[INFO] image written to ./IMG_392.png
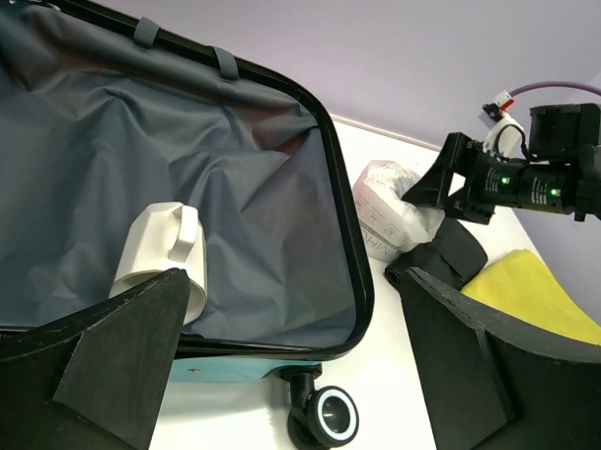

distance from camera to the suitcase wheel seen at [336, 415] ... 37 centimeters
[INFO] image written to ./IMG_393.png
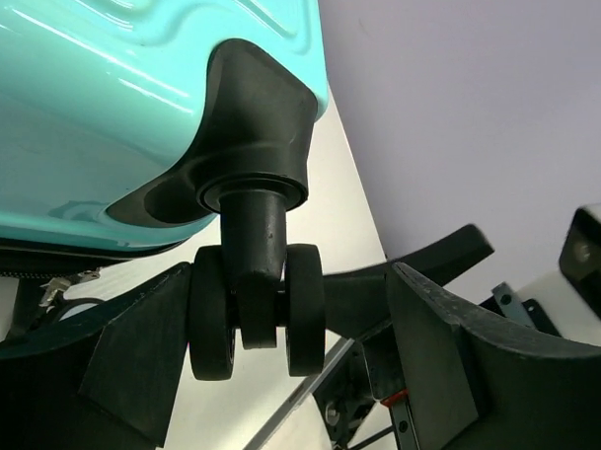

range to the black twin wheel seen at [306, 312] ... 14 centimeters
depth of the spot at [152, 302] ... 11 centimeters
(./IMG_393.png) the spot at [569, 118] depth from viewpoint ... 58 centimeters
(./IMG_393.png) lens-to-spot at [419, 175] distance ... 72 centimeters
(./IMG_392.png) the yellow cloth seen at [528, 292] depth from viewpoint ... 67 centimeters
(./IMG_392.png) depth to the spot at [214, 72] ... 54 centimeters
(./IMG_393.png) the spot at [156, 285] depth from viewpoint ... 12 centimeters
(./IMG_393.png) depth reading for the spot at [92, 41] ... 9 centimeters
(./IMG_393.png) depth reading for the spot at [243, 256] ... 13 centimeters
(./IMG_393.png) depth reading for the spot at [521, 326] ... 8 centimeters
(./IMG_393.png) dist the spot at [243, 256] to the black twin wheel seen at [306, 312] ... 3 centimeters
